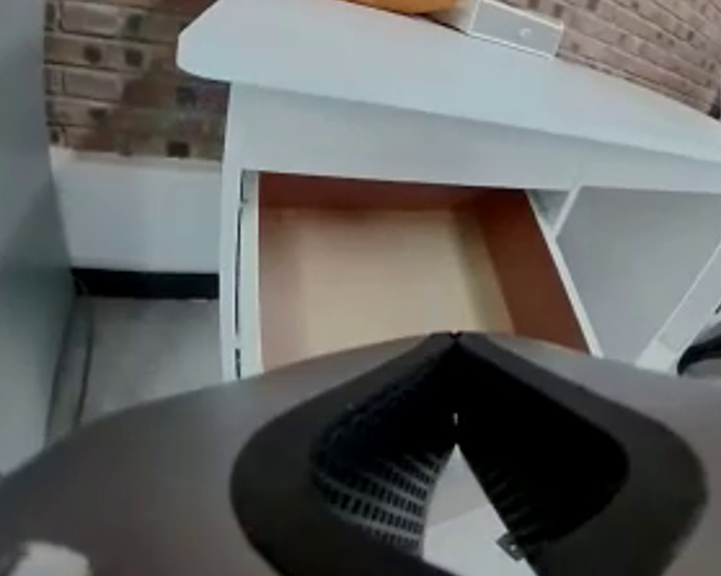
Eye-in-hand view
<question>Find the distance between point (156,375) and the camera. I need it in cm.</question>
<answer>88.5 cm</answer>
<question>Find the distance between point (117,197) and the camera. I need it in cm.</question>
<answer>76.4 cm</answer>
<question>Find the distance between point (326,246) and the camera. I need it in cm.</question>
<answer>41.5 cm</answer>
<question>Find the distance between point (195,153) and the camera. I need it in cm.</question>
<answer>77.8 cm</answer>
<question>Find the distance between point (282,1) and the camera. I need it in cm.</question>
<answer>35.0 cm</answer>
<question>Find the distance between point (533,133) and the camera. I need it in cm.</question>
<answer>27.4 cm</answer>
